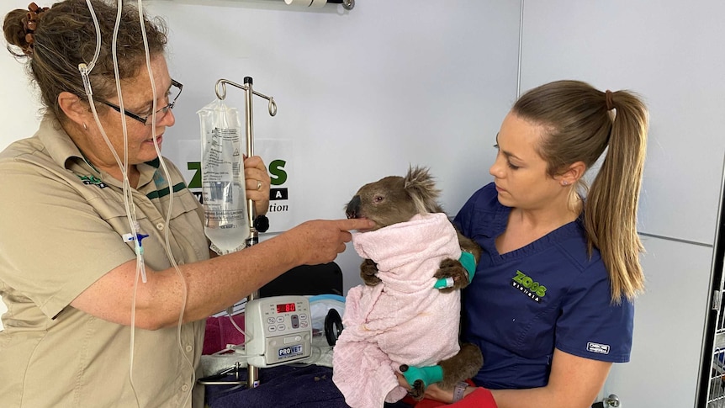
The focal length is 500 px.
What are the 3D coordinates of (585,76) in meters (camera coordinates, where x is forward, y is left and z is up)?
(2.15, -0.96, 0.55)

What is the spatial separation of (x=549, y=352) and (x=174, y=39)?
1.69 meters

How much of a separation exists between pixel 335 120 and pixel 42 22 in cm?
126

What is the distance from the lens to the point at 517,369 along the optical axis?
147cm

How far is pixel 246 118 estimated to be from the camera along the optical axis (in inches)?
57.6

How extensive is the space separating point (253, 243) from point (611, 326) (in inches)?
39.8

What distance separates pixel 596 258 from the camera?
4.48 ft

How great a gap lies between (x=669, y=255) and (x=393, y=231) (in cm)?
116

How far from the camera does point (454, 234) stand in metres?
1.43

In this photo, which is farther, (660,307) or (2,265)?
(660,307)

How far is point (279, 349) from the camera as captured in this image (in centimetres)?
143

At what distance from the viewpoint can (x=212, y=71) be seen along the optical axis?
1962mm

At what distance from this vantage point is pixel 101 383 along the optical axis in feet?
3.86

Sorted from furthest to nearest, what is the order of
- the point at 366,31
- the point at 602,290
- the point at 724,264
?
the point at 366,31, the point at 724,264, the point at 602,290

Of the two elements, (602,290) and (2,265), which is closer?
(2,265)

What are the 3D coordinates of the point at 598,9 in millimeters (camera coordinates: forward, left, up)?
(2064, -979, 806)

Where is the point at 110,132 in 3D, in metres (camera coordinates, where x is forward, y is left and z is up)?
(1.18, 0.60, 0.17)

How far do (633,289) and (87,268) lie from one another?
1321mm

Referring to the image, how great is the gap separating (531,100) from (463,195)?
120 cm

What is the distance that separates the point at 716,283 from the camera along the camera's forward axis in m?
1.70

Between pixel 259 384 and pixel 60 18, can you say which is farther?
pixel 259 384

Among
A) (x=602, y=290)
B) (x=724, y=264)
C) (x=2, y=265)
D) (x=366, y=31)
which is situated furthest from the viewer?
(x=366, y=31)

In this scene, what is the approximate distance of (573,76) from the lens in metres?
2.22
